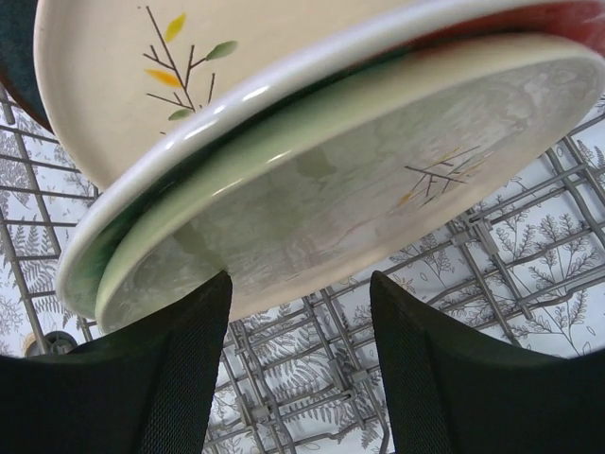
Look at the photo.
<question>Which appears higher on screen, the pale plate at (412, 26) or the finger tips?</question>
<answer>The pale plate at (412, 26).</answer>
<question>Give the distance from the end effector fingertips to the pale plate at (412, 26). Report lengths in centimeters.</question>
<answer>Around 10.0 centimeters.</answer>
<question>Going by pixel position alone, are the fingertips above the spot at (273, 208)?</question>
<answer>No.</answer>
